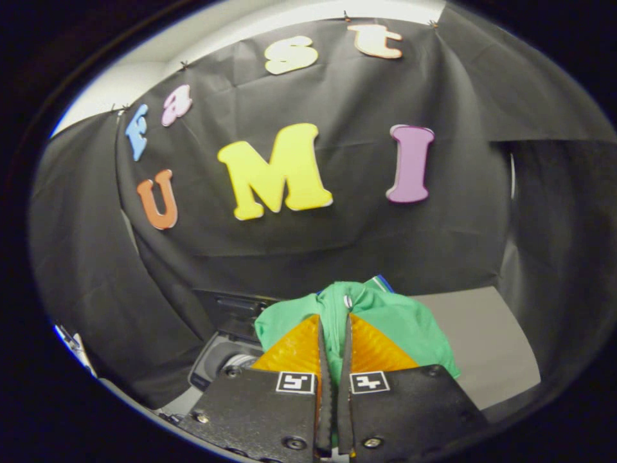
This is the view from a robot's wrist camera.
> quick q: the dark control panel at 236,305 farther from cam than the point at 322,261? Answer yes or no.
No.
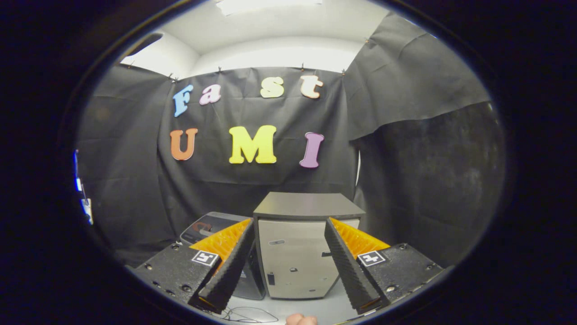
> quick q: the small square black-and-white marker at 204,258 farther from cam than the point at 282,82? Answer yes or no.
No.
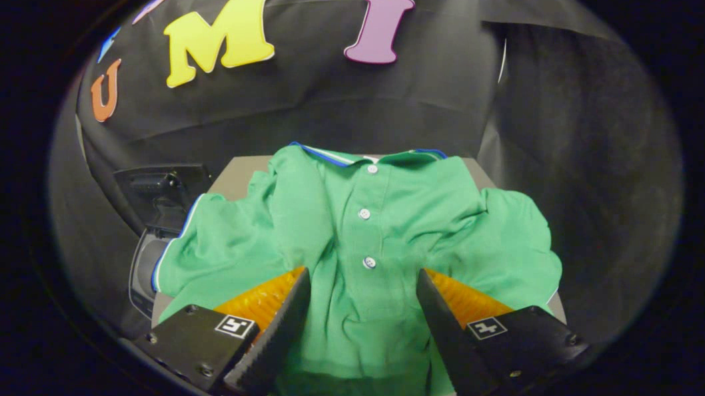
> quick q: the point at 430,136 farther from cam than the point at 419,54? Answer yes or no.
Yes.
